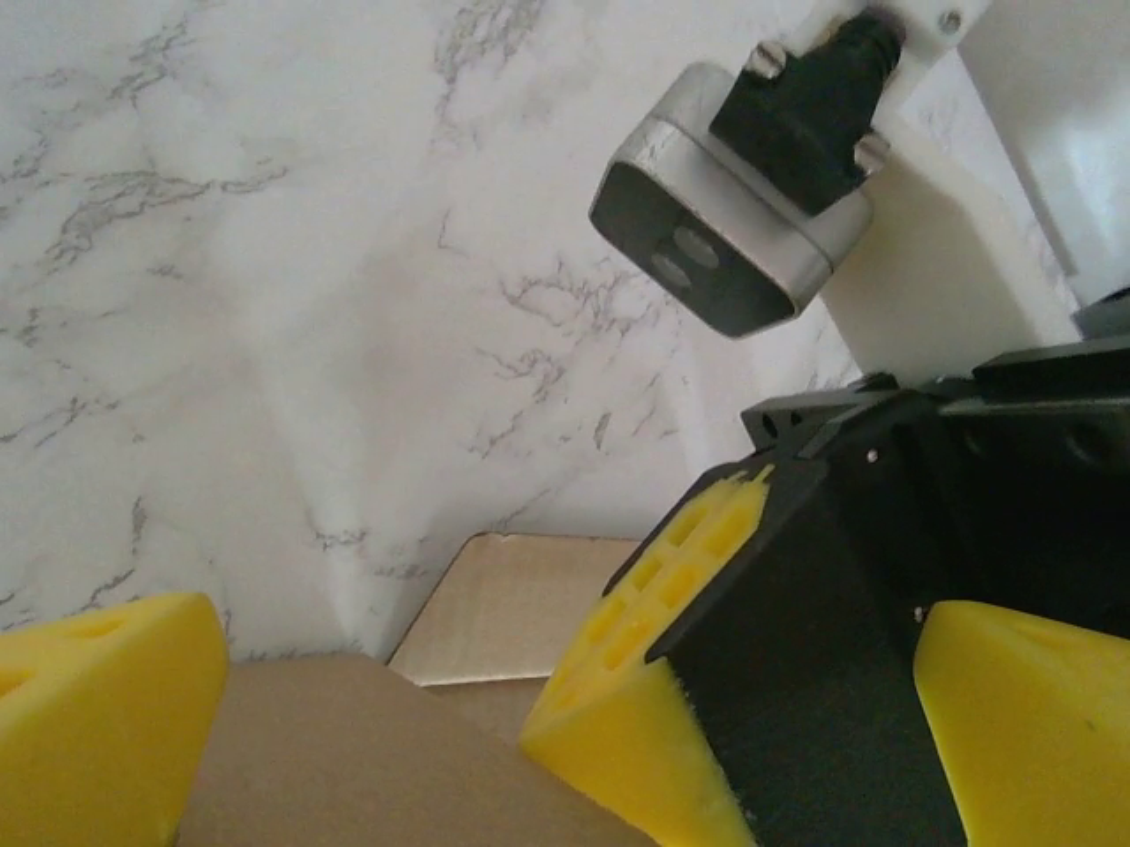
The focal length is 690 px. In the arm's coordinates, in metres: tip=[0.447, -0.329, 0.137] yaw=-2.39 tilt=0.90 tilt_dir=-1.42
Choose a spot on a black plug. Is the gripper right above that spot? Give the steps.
Black plug: pixel (804, 106)
Going straight down, the gripper lands at: (321, 587)
Offset right in the image: about 0.021 m
Offset up in the image: about 0.076 m
Image right, in the arm's axes = (cos(yaw), sin(yaw)) = (cos(-2.39), sin(-2.39)) = (-0.731, -0.683)
Image up, in the arm's axes = (-sin(yaw), cos(yaw)) = (0.683, -0.731)
Move = offset right * image right + offset up * image up = 0.021 * (-0.731, -0.683) + 0.076 * (0.683, -0.731) = (0.037, -0.070) m
New position = tip + move = (0.447, -0.329) + (0.037, -0.070) = (0.484, -0.399) m
Distance to move = sqrt(0.037^2 + (-0.070)^2) = 0.079 m
Lined up (within 0.02 m)? 0.079 >= 0.02, so no
